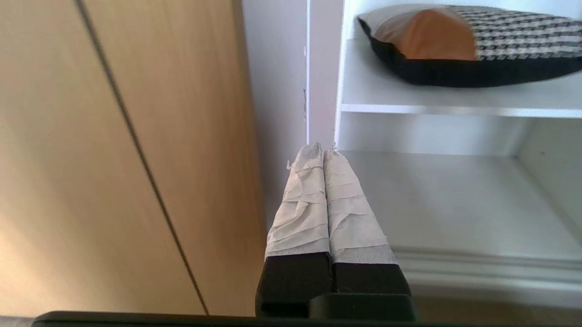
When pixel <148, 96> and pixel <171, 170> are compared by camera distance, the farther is pixel <171, 170>.
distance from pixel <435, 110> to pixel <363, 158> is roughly 61.0 centimeters
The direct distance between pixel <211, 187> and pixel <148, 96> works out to 15.3 centimeters.
